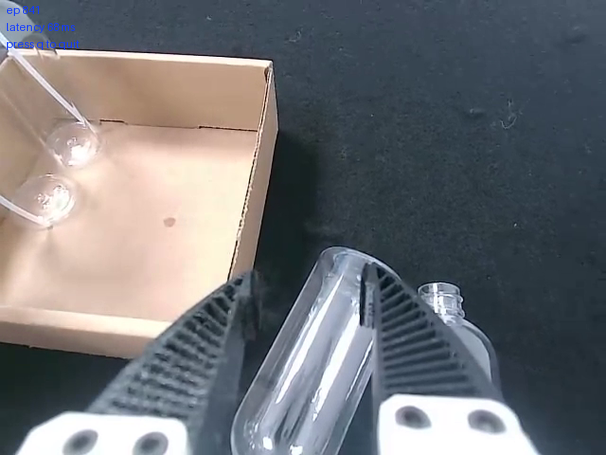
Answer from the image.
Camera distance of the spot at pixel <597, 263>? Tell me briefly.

I'd estimate 8.5in.

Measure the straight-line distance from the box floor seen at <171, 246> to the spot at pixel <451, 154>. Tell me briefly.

Close to 6.6in.

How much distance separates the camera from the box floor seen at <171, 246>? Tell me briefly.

I'd say 9.0in.

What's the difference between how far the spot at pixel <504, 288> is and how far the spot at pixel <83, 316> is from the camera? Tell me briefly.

Around 2.0in deeper.

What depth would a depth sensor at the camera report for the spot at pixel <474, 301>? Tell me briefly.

Around 8.3in.

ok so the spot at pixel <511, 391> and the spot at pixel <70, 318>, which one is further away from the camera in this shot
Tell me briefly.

That's the spot at pixel <511, 391>.

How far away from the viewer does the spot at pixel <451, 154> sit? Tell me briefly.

The camera is 10.1in from the spot at pixel <451, 154>.

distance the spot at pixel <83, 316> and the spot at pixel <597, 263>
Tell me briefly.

Roughly 9.4in.

